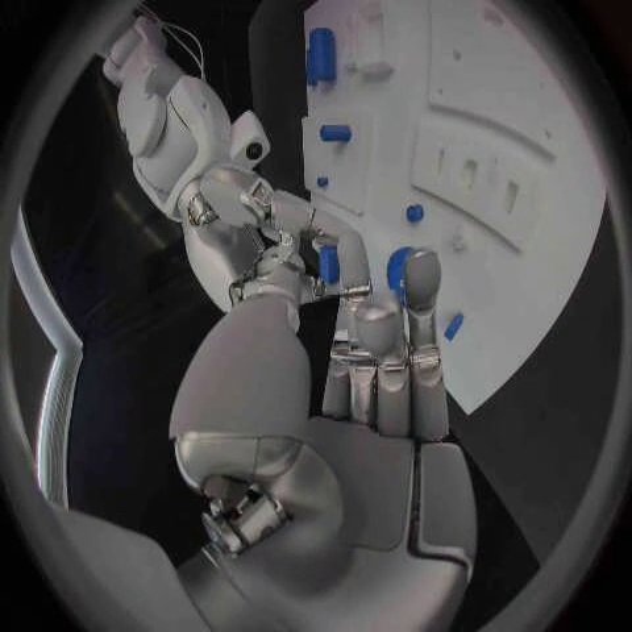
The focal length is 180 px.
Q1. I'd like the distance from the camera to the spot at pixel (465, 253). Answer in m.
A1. Close to 0.123 metres.

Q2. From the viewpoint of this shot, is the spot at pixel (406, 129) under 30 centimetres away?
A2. yes

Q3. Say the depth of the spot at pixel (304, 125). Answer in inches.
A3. Depth: 8.1 inches.

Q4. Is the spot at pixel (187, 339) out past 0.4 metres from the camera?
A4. yes

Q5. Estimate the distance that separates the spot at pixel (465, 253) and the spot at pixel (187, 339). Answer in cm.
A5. Looks like 100.1 centimetres.

